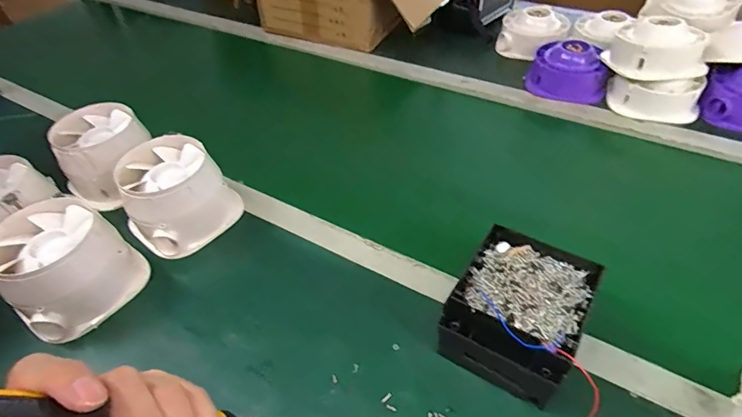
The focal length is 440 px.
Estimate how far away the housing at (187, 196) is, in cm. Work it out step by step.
Opposite edges: (135, 146), (207, 244)
True size ≈ 16.5 cm
Apparent size = √((207 - 135)² + (244 - 146)²) = 122 px
Distance = focal length · true size / apparent size = 440 · 16.5 / 122 = 59.5 cm
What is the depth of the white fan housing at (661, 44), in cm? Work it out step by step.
Opposite edges: (601, 52), (704, 52)
True size ≈ 16.6 cm
Apparent size = 704 - 601 = 103 px
Distance = focal length · true size / apparent size = 440 · 16.6 / 103 = 70.9 cm
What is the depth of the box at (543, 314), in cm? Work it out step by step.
Opposite edges: (551, 245), (486, 380)
True size ≈ 15.6 cm
Apparent size = √((551 - 486)² + (380 - 245)²) = 150 px
Distance = focal length · true size / apparent size = 440 · 15.6 / 150 = 45.8 cm
